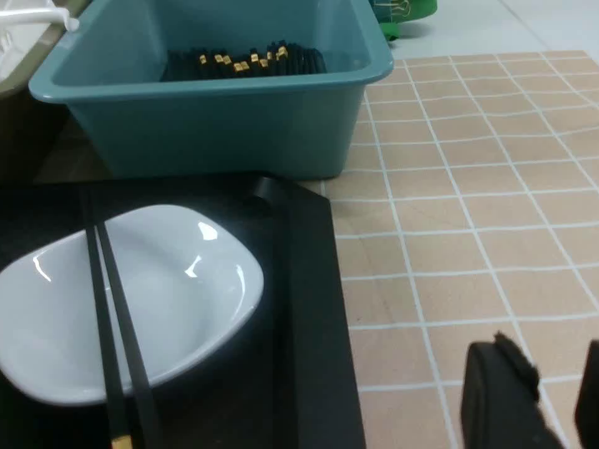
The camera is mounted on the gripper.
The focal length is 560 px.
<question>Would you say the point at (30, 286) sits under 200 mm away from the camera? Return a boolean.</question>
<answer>false</answer>
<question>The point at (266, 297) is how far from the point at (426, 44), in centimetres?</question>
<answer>Straight line: 43.6 cm.</answer>
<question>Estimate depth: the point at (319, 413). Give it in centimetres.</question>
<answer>The depth is 23.5 cm.</answer>
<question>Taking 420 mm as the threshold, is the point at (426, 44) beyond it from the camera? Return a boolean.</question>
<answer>true</answer>
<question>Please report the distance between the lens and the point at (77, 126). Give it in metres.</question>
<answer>0.518 m or so.</answer>
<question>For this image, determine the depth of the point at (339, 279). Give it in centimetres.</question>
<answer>That's 29.8 cm.</answer>
